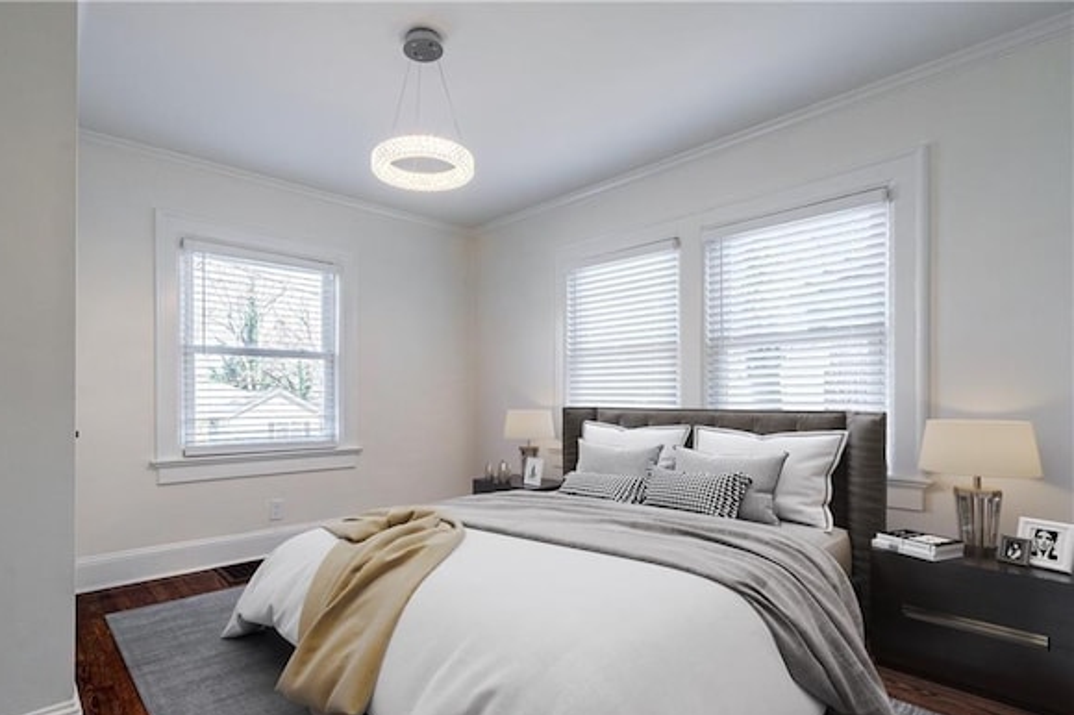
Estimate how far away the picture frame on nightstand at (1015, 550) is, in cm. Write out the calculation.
Opposite edges: (999, 550), (1031, 550)
Physical size ~ 12.8 cm
Apparent size = 1031 - 999 = 32 px
Focal length ~ 580 px
Depth = focal length * physical size / apparent size = 580 * 12.8 / 32 = 232.0 cm
